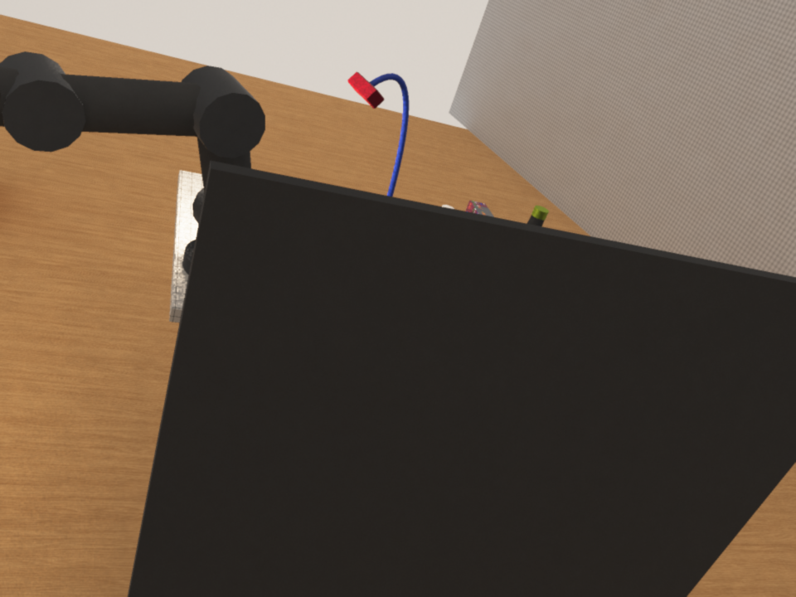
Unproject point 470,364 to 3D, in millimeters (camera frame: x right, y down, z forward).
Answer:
(93, 84, 902)

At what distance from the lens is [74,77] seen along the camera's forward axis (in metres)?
1.016

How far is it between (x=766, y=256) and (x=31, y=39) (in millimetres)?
4753

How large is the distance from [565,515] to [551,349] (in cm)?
36.2

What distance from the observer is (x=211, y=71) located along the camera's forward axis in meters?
1.100

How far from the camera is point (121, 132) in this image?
105.8cm

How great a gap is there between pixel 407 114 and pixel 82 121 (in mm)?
542

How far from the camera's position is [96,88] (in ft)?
3.329

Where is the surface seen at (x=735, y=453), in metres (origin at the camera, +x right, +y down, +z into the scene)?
(0.551, 0.254, 1.148)

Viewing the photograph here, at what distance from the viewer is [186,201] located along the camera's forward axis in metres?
1.478

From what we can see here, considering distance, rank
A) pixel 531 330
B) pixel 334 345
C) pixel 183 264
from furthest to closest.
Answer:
pixel 183 264, pixel 531 330, pixel 334 345

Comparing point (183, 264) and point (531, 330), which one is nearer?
point (531, 330)

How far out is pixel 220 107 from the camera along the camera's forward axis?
1.046 metres

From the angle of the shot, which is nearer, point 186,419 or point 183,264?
point 186,419

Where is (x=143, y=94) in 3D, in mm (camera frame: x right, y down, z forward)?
(-374, -301, 1035)

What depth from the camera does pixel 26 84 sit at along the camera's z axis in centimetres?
95.0

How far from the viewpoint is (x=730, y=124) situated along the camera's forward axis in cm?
394.3

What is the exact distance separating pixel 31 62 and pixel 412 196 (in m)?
3.518

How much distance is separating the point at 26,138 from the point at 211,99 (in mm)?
260

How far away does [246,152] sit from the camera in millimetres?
1112

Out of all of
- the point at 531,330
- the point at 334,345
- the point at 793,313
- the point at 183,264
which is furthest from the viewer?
the point at 183,264

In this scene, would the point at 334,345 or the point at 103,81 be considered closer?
the point at 334,345

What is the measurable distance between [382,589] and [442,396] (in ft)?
1.338
